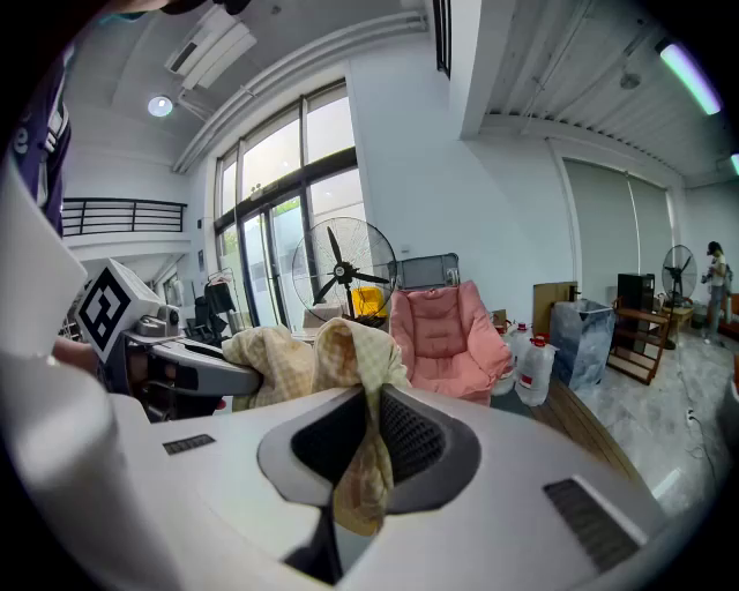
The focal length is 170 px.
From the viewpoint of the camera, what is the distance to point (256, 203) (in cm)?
259.4

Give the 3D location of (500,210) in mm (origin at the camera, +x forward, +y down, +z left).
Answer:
(1505, -908, -1365)

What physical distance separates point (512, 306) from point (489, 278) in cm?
42.2

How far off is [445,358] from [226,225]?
442.0cm

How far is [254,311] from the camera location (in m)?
3.025

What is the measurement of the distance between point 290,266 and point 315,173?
1483 mm

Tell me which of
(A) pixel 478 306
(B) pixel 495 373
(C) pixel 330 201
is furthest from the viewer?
(C) pixel 330 201

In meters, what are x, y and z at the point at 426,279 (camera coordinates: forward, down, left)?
(1.629, -0.155, -0.524)

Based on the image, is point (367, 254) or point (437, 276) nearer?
point (437, 276)

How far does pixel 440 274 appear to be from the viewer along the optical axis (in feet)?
5.207

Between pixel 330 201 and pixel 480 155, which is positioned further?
pixel 330 201

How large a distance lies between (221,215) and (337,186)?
2.980m

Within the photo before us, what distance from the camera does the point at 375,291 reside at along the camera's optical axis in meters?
1.920

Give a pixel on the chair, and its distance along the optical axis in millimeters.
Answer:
(445, 335), 1189 millimeters

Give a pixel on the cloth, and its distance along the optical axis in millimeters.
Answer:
[372, 367], 108 millimeters

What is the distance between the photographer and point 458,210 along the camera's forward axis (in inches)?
64.00

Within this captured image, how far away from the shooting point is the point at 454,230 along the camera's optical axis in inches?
65.95

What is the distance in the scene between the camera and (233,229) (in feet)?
9.579

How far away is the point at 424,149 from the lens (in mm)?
1586
